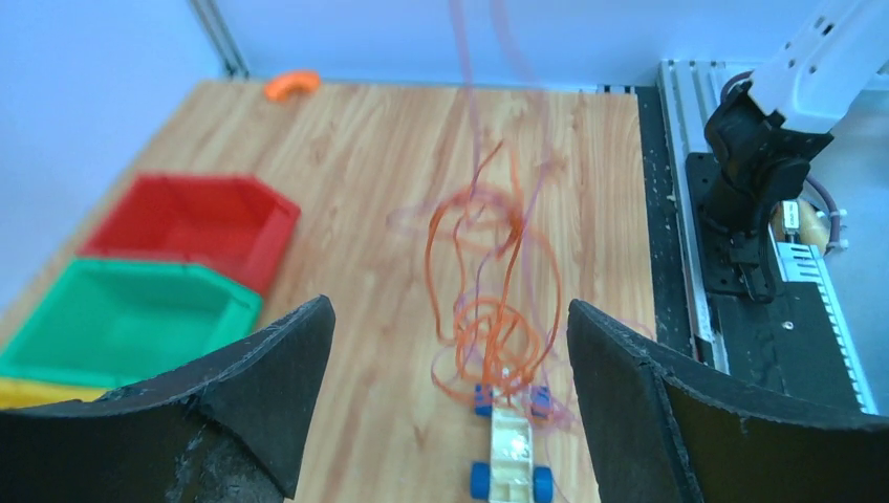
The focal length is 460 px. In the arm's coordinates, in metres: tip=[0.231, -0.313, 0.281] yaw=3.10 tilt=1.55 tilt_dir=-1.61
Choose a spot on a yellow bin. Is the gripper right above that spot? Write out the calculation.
Yellow bin: pixel (23, 393)
Where the gripper would land: (488, 474)
Error right in the image ≈ -0.370 m
Error up in the image ≈ 0.053 m
Image right, in the arm's axes = (cos(yaw), sin(yaw)) = (cos(3.10), sin(3.10)) = (-0.999, 0.042)
Image up, in the arm's axes = (-sin(yaw), cos(yaw)) = (-0.042, -0.999)
Move = error right × image right + error up × image up = -0.370 × (-0.999, 0.042) + 0.053 × (-0.042, -0.999) = (0.367, -0.068) m
Goal = tip + move = (0.231, -0.313) + (0.367, -0.068) = (0.598, -0.381) m
Length of the move = √(0.367² + (-0.068)²) = 0.373 m
Lined up (within 0.02 m)? 0.373 ≥ 0.02, so no
